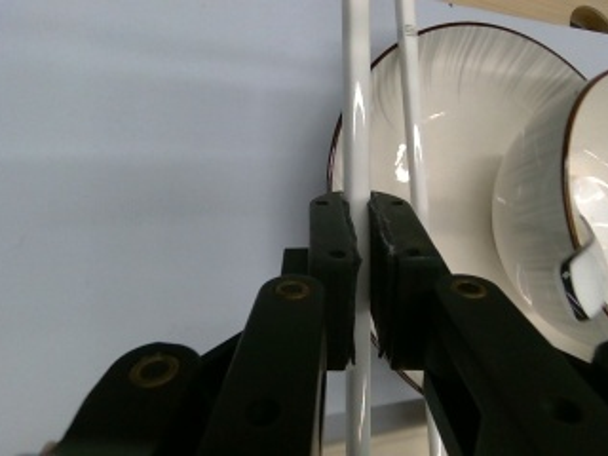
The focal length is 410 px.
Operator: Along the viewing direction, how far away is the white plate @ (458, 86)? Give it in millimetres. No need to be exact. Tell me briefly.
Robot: Depth: 204 mm.
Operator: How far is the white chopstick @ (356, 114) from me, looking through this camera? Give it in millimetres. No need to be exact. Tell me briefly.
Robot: Its depth is about 105 mm.
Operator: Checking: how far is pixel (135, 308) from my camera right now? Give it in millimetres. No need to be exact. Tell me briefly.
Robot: Pixel (135, 308) sits about 155 mm away.
